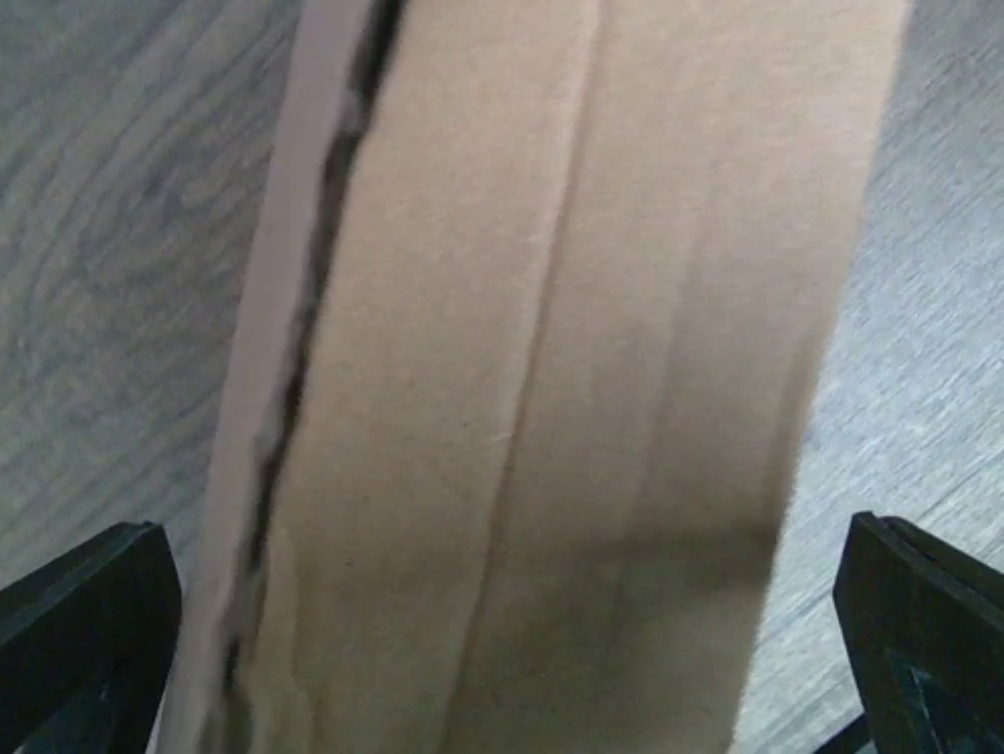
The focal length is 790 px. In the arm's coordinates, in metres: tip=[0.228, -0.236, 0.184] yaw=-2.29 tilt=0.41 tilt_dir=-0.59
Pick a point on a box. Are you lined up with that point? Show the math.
Box: at (577, 291)
Spot straight below the gripper: (509, 564)
Offset right in the image ≈ 0.009 m
Offset up in the image ≈ 0.033 m
Image right, in the arm's axes = (cos(yaw), sin(yaw)) = (cos(-2.29), sin(-2.29)) = (-0.659, -0.752)
Image up, in the arm's axes = (-sin(yaw), cos(yaw)) = (0.752, -0.659)
Move = offset right · image right + offset up · image up = 0.009 · (-0.659, -0.752) + 0.033 · (0.752, -0.659) = (0.019, -0.029) m
Target = tip + move = (0.228, -0.236) + (0.019, -0.029) = (0.247, -0.265) m
Distance to move = √(0.019² + (-0.029)²) = 0.035 m
Lined up (within 0.02 m)? 0.035 ≥ 0.02, so no
